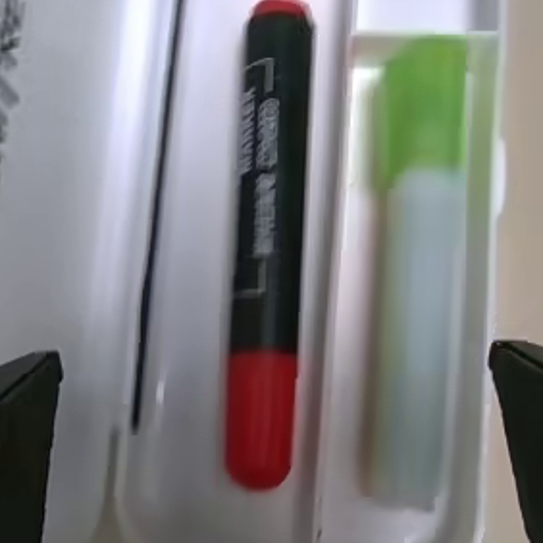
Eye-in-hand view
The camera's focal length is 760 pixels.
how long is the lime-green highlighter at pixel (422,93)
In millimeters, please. 113 mm
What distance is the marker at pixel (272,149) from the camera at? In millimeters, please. 189 mm
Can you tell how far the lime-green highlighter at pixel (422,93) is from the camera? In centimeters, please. 18.0 cm
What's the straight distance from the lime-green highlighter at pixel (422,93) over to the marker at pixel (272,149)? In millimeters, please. 38 mm
